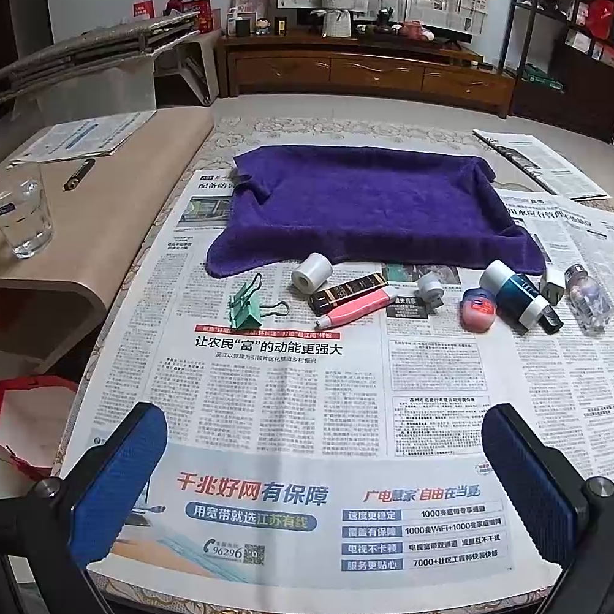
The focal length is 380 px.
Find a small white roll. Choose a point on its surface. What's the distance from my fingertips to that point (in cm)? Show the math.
Where the fingertips would meet: at (324, 397), depth ~ 13.1 cm
Small white roll: at (312, 272), depth ~ 36.2 cm
Forward = object depth - fingertip depth = 36.2 - 13.1 = 23.1 cm
Right of the fingertips ~ -1.2 cm
Down from the fingertips ~ -6.1 cm
Distance = sqrt(forward**2 + right**2 + down**2) = sqrt(23.1**2 + (-1.2)**2 + (-6.1)**2) = 23.9 cm
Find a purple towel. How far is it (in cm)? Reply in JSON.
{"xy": [373, 204], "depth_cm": 48.2}
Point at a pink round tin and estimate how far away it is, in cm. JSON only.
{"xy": [477, 310], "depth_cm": 34.6}
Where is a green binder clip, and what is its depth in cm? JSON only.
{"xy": [249, 303], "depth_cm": 34.7}
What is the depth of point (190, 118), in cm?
60.4
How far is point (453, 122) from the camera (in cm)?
188.8
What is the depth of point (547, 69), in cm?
210.6
